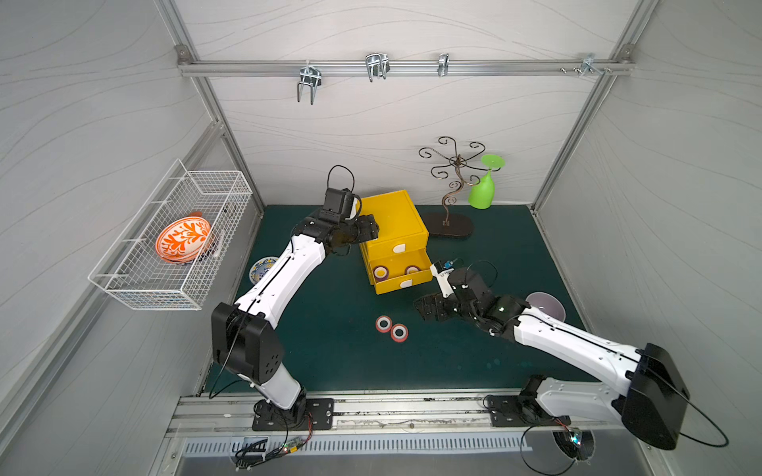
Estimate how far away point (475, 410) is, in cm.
77.0
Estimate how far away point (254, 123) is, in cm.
97.6
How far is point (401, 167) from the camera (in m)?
1.134
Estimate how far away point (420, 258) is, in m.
0.971
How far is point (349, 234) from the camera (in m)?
0.698
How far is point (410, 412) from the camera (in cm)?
76.8
